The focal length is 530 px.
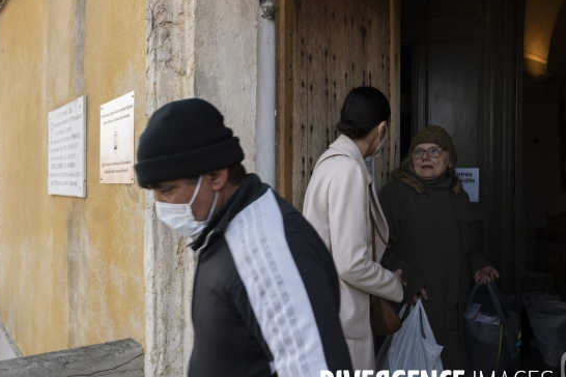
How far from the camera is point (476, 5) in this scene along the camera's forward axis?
13.2 feet

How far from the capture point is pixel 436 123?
4.11 meters

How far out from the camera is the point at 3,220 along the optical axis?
641 centimetres

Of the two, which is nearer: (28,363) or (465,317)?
(28,363)

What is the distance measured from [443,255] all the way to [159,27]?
1.93 metres

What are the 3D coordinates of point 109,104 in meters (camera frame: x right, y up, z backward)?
(-1.00, 0.49, -3.05)

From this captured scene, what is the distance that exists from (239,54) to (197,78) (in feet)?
0.96

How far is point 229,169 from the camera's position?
49.5 inches

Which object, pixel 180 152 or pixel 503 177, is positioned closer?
pixel 180 152

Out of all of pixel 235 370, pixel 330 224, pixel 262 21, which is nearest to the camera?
pixel 235 370

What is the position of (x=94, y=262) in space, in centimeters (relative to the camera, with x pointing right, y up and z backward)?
(-119, -47, -333)

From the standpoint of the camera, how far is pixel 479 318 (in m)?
3.09

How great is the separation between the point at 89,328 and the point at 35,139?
2224mm

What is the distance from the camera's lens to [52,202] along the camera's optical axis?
14.1 feet

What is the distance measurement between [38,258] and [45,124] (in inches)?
45.9

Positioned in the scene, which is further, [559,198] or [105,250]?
[559,198]

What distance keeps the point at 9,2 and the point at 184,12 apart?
4.42 metres

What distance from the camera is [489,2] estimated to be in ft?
13.0

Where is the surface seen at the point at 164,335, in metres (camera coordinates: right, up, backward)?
(-0.56, -0.69, -2.48)

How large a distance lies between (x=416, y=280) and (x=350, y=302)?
698 millimetres

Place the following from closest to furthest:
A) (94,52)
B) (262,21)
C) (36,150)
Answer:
(262,21) → (94,52) → (36,150)

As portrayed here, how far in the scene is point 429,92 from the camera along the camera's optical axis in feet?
13.6

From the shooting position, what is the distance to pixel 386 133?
101 inches
